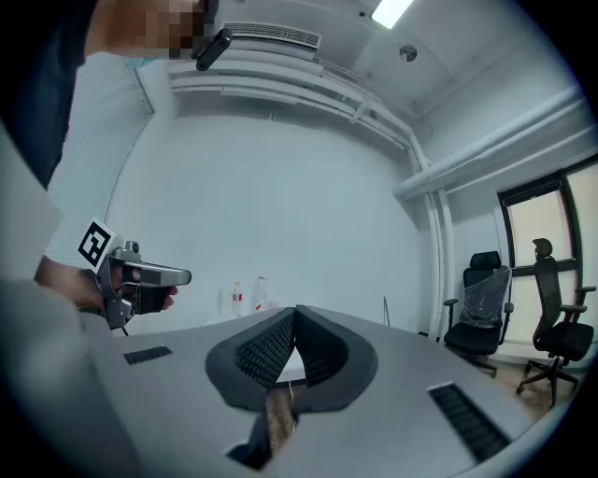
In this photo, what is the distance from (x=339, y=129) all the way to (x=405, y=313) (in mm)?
2575

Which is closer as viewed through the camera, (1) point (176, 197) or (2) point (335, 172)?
(1) point (176, 197)

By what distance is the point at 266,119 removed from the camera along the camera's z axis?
4.334 ft

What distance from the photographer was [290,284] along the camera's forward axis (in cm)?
109.0

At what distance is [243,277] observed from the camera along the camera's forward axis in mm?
997

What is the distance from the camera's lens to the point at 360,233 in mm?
1378

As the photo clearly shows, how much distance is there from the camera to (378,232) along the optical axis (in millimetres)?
1460

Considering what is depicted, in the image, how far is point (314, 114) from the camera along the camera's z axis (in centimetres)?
154.0

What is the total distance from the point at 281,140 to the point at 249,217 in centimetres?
91.2

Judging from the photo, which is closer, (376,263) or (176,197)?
(176,197)

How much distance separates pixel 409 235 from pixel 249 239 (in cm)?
198.1

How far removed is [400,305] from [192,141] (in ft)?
9.64

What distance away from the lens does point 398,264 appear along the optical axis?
58.47 inches

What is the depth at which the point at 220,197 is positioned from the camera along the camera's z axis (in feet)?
3.45

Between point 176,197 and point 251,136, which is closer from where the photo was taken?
point 176,197

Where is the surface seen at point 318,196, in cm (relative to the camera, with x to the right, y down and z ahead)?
(18.5, -37.8, 131.0)

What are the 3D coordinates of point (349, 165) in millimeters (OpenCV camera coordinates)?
(606, -835, 1516)

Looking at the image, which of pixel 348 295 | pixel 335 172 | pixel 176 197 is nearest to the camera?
pixel 176 197

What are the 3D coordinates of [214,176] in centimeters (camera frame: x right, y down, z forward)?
(-72.7, -51.2, 106.0)

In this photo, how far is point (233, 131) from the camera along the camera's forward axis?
3.882 feet

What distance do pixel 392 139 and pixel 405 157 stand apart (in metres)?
0.46

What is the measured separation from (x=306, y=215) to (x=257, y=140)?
36.37 inches

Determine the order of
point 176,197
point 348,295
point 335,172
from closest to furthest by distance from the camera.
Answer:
point 176,197 < point 348,295 < point 335,172
